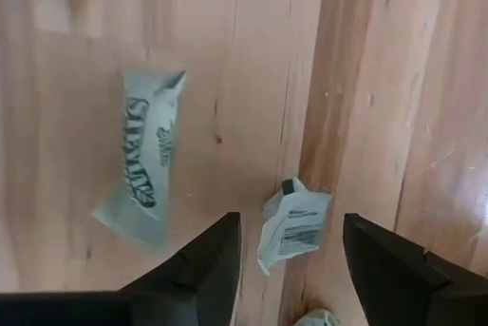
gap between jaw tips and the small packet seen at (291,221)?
0.7 cm.

